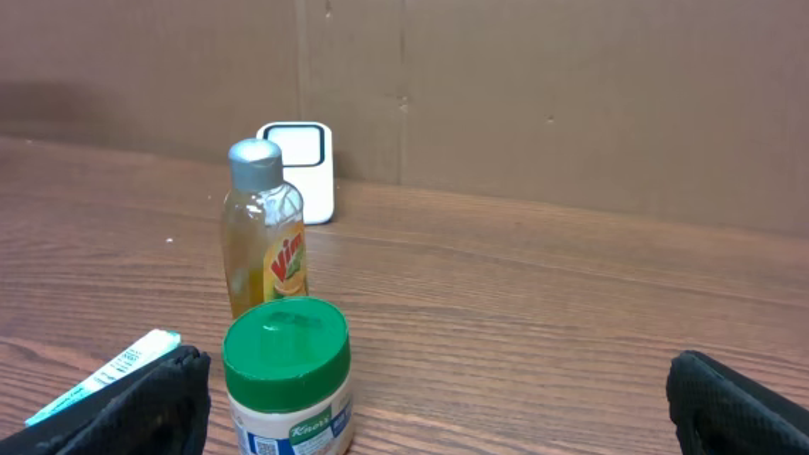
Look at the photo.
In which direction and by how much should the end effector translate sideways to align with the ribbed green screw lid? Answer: Roughly 8.7 centimeters left.
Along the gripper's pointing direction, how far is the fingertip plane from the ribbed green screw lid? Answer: 12.2 centimeters more.
